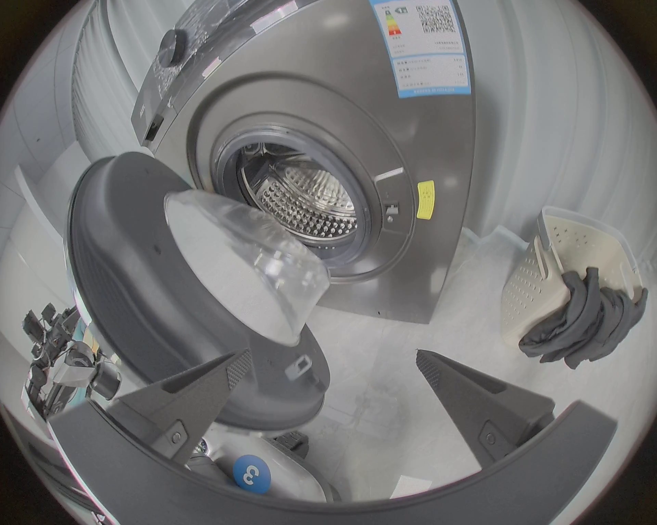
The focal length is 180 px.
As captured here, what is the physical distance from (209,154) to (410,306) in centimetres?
55.6

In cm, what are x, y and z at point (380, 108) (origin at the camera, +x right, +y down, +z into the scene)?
(4.8, -14.5, 13.1)

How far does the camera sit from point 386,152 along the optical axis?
169 millimetres

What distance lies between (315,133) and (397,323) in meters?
0.589

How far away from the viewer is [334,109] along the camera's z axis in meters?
0.147

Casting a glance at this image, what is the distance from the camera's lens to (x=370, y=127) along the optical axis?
0.152 meters

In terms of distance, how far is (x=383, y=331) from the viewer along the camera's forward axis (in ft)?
1.872

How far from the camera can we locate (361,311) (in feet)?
1.931

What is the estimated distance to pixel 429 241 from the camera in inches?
9.61

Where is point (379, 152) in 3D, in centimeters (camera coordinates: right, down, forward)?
(5.6, -12.1, 17.2)

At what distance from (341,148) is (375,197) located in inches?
3.09

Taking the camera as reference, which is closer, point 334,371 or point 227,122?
point 227,122

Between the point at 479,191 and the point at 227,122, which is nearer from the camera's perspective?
the point at 227,122

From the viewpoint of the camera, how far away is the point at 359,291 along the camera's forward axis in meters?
0.462

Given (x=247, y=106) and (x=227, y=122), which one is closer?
(x=247, y=106)

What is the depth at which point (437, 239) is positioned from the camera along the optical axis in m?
0.236

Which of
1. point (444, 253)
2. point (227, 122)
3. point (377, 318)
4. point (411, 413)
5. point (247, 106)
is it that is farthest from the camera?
point (377, 318)

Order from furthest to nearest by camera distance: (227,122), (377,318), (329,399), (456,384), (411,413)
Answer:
(377,318) → (329,399) → (411,413) → (227,122) → (456,384)

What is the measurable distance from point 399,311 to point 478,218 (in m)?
0.524

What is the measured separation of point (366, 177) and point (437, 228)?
119mm

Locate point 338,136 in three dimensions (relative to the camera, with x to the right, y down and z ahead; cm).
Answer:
(1.1, -14.1, 17.4)

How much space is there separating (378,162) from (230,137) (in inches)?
8.47

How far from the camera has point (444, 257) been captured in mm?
259
